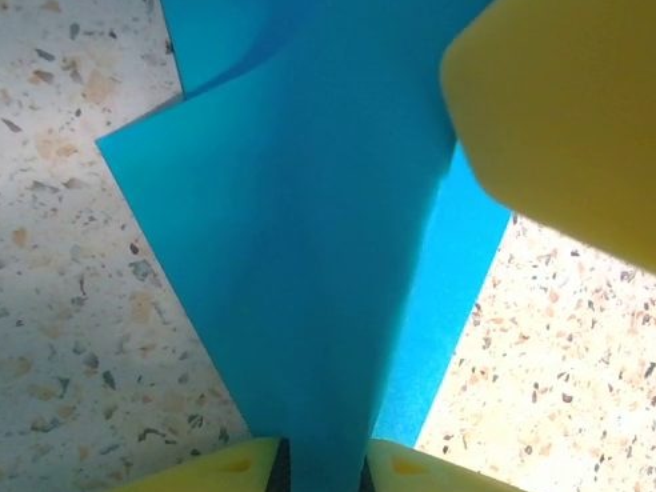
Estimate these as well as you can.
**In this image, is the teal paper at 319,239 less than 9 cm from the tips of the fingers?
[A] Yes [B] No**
[A]

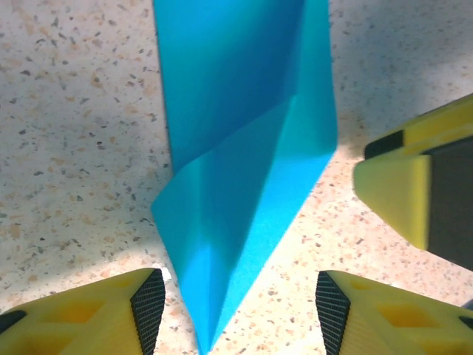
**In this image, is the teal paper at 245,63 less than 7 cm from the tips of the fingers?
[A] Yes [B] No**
[B]

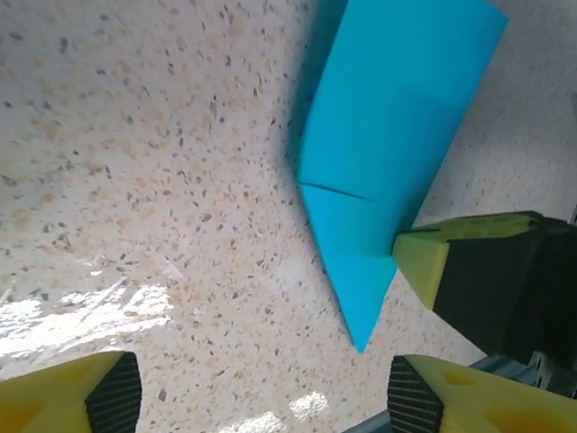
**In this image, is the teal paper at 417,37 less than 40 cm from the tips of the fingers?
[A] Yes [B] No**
[A]

